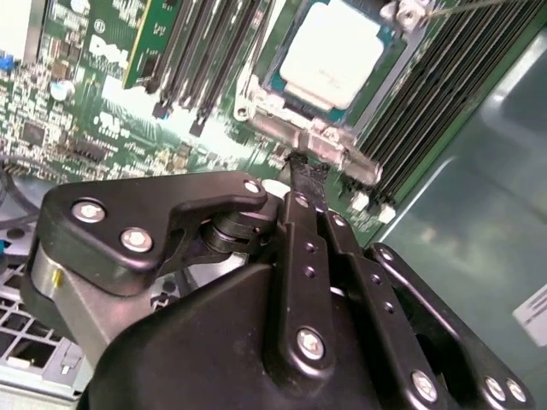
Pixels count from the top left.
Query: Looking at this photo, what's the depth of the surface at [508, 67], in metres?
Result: 0.183 metres.
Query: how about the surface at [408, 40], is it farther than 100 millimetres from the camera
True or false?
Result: True.
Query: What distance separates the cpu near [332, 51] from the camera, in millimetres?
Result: 170 millimetres.
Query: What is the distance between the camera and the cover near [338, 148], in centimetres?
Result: 19.4 centimetres.
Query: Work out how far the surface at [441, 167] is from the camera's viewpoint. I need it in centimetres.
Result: 20.6 centimetres.
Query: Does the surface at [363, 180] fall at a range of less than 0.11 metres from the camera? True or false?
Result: False.
